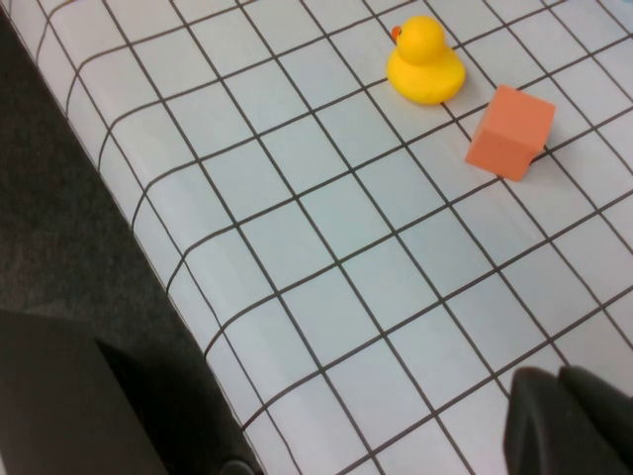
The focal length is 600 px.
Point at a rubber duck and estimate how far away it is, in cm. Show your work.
Location: (425, 61)
Opposite edges: (399, 26), (442, 101)
Span in pixels = √((442 − 399)² + (101 − 26)²) = 86 px
Real span ≈ 5.5 cm
Depth = focal length × real span ÷ span in pixels = 600 × 5.5 ÷ 86 = 38.4 cm
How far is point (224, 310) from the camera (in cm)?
33.9
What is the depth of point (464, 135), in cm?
39.2
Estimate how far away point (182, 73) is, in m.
0.391
